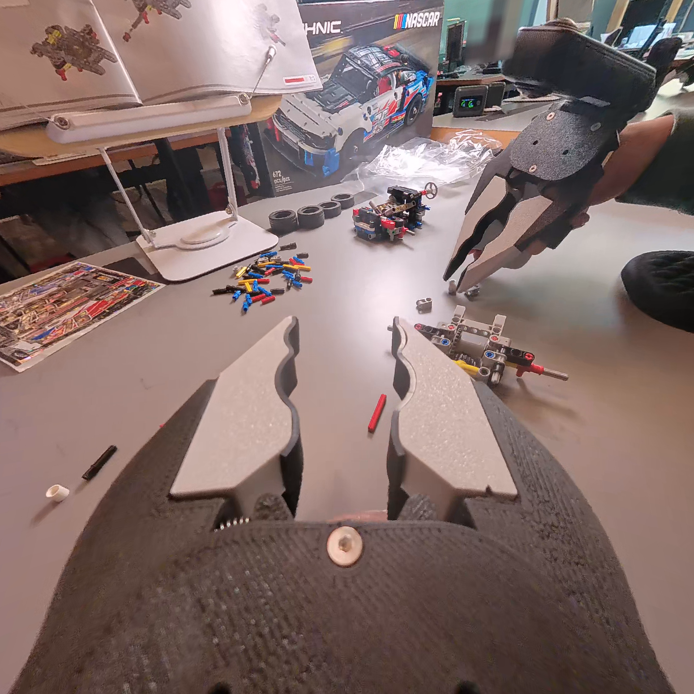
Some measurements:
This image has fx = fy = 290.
Which sits closer to the camera, point (463, 448) or the red axle at (376, 412), in this frame?

Point (463, 448)

Which sits closer to the camera, the sticker sheet at (67, 311) or the book stand at (206, 244), in this frame?

The sticker sheet

Which sits closer to the camera, point (693, 17) or point (12, 512), in this frame?

Point (12, 512)

Which sits closer to the camera, point (651, 246) or point (606, 66), in this frame?

Point (606, 66)

